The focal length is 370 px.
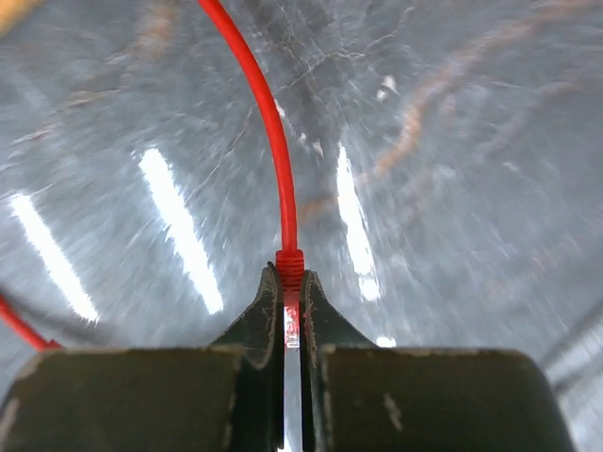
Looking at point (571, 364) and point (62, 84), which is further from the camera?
point (571, 364)

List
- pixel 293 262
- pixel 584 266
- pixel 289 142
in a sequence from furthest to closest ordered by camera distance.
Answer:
pixel 584 266 > pixel 289 142 > pixel 293 262

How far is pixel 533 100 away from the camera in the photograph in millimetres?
157

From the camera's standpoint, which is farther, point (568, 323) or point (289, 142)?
point (568, 323)

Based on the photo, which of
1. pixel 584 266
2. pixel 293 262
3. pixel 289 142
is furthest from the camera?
pixel 584 266

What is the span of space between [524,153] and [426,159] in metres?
0.04

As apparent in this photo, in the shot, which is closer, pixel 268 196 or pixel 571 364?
pixel 268 196

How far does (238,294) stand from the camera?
7.51 inches

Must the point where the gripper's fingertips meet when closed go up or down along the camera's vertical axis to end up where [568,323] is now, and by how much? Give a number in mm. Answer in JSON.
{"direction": "down", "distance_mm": 32}

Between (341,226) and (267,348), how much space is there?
0.11 metres

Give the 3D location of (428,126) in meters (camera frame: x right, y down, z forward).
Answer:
(0.056, -0.044, 0.161)

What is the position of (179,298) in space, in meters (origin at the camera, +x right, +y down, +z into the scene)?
(-0.063, 0.037, 0.191)

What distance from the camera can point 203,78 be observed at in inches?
6.00

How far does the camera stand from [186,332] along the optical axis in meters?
0.20

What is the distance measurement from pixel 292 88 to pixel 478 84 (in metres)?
0.08

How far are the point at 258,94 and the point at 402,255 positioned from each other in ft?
0.34

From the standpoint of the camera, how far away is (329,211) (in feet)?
0.57

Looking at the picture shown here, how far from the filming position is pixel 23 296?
19.0 cm

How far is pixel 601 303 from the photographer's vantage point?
196 millimetres

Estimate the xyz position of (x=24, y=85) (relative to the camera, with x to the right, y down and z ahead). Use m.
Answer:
(-0.115, -0.059, 0.152)

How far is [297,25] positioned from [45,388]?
0.490 feet

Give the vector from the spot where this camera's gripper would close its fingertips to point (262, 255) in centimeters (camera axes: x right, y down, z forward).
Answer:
(-1.7, -0.6, 3.4)

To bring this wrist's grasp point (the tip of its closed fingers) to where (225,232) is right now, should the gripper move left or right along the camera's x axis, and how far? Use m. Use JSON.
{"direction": "left", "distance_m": 0.034}

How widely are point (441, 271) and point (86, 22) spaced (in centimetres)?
19.3

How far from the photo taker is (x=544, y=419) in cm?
3.0

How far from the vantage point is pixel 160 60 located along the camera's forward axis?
15.0 centimetres

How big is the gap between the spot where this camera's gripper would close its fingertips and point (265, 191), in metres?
0.04
